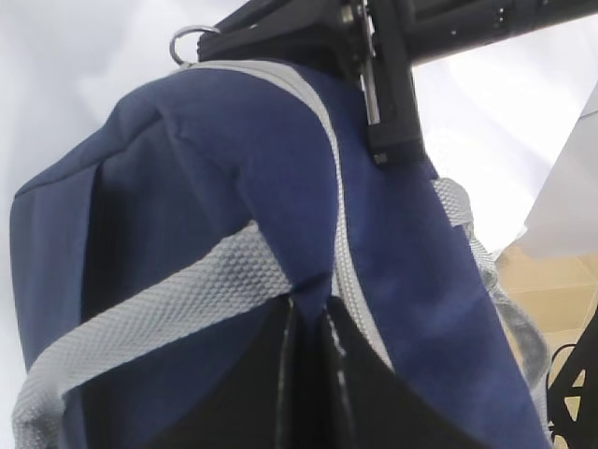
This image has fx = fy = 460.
3D dist pixel (113, 285) to pixel (143, 308): 0.044 m
depth to pixel (216, 298): 0.111 m
pixel (519, 179)/pixel (143, 308) farther from lens: Pixel (519, 179)
measured depth of pixel (113, 285): 0.152 m
true distance pixel (506, 189) to pixel (216, 298): 0.443 m
pixel (128, 340)/pixel (564, 138) farther from lens: Pixel (564, 138)
pixel (506, 189) depth value: 0.483 m
